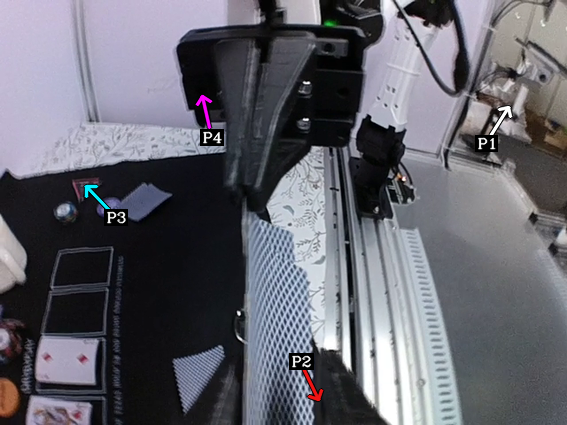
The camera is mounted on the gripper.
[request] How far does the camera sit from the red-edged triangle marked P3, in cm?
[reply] 50.7
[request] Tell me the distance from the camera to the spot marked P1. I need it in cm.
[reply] 81.7
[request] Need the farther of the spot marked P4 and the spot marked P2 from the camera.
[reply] spot marked P4
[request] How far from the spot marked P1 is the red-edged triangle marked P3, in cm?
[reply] 126.1
